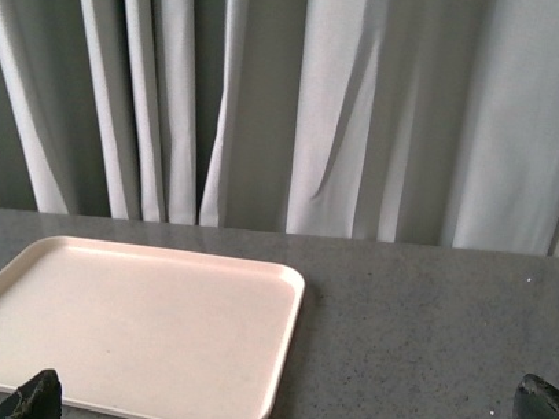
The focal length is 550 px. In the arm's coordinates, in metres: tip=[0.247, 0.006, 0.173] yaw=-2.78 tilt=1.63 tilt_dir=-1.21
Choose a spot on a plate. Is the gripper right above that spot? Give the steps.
Plate: at (158, 335)
Spot straight below the gripper: below the picture
Offset right in the picture ≈ -0.088 m
Offset up in the picture ≈ 0.327 m
Picture right, in the arm's axes = (cos(yaw), sin(yaw)) = (cos(-2.78), sin(-2.78)) = (-0.935, -0.354)
Picture up, in the arm's axes = (-sin(yaw), cos(yaw)) = (0.354, -0.935)
Move = offset right * picture right + offset up * picture up = -0.088 * (-0.935, -0.354) + 0.327 * (0.354, -0.935) = (0.198, -0.275) m
Target = tip + move = (0.247, 0.006) + (0.198, -0.275) = (0.445, -0.269) m
Distance to move = sqrt(0.198^2 + (-0.275)^2) = 0.339 m
Lined up (within 0.02 m)? 0.339 >= 0.02, so no
